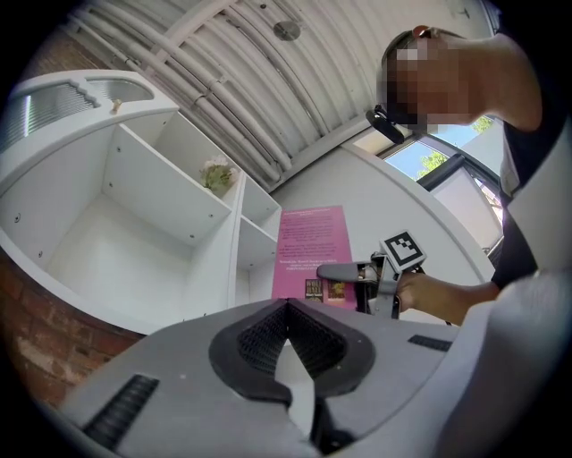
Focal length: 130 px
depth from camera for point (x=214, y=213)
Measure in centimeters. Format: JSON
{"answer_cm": 37.5}
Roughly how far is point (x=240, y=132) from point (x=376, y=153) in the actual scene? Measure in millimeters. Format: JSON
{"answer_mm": 1671}
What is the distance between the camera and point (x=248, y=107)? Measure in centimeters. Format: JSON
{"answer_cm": 115.0}
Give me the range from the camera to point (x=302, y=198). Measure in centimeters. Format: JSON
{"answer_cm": 132.8}
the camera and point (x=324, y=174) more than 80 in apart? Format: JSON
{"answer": false}
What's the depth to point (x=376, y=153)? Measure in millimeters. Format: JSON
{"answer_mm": 1460}
